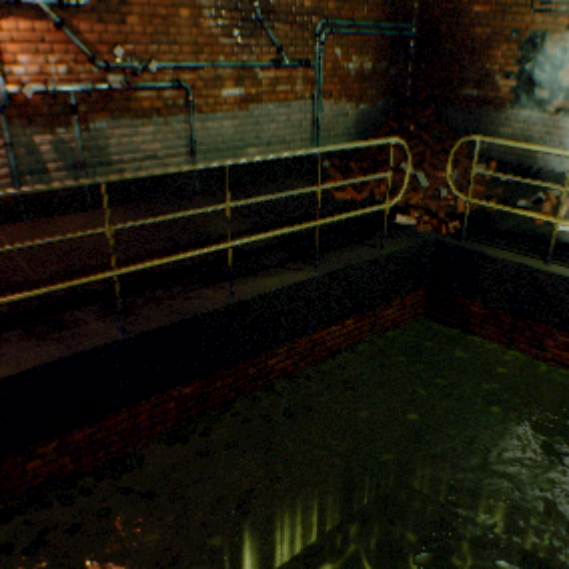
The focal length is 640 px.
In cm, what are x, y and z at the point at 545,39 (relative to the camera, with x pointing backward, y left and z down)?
(-969, -374, -335)

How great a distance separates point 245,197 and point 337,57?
2.69 m

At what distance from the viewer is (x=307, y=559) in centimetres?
875

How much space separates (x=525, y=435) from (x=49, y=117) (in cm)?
699

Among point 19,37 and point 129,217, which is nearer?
point 19,37

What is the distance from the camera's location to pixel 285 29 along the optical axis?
9.37 metres

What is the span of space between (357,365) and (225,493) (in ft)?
8.30

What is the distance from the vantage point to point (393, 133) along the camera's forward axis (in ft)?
36.1

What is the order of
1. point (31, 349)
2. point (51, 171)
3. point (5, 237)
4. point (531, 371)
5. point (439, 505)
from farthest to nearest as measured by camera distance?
point (439, 505) → point (531, 371) → point (51, 171) → point (5, 237) → point (31, 349)

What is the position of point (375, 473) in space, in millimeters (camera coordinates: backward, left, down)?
(-9868, -1476, 3067)

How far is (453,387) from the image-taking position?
9.28 metres

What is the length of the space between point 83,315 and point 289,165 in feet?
15.0

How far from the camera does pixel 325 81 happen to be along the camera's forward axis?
10112mm

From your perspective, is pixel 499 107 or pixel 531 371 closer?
pixel 531 371

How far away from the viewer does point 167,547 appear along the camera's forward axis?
22.7ft

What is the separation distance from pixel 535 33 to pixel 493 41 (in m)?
0.67

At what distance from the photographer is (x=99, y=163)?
7.91m

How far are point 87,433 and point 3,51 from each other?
3.76 meters

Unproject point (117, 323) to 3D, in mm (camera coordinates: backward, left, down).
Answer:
(-6108, 1511, 414)

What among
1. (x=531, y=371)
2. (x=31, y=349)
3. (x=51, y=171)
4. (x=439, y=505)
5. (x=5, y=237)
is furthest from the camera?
(x=439, y=505)

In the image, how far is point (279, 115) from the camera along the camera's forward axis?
9646 mm

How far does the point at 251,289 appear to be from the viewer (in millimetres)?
6987

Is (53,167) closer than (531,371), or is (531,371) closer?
(53,167)
